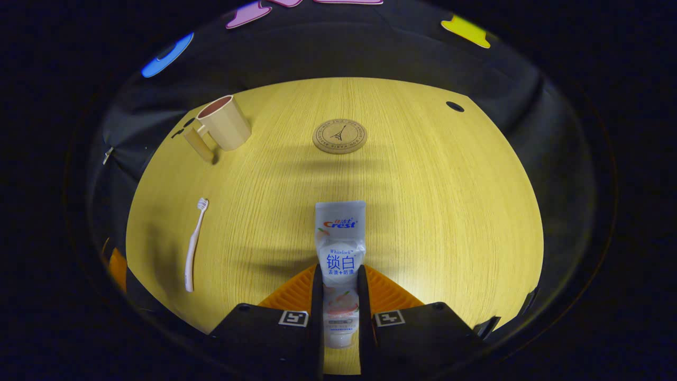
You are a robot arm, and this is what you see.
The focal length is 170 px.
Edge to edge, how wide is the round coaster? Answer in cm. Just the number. 8.8
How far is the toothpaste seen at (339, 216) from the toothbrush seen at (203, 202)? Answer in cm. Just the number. 22.9
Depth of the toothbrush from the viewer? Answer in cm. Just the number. 20.8
